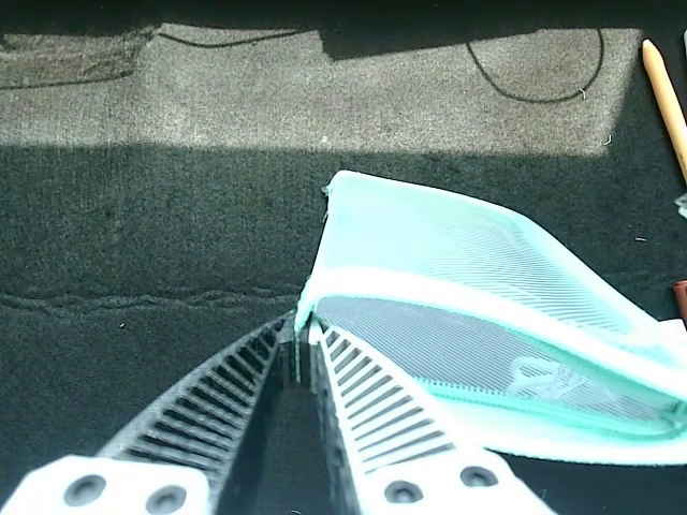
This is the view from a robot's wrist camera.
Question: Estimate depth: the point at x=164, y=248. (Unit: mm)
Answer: 311 mm

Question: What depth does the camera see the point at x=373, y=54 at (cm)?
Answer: 33.2 cm

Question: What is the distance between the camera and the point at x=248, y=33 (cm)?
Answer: 33.9 cm

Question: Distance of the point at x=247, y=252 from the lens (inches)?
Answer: 12.2 in

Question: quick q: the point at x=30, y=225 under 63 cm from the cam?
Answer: yes

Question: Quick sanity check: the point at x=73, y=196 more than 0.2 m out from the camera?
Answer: yes

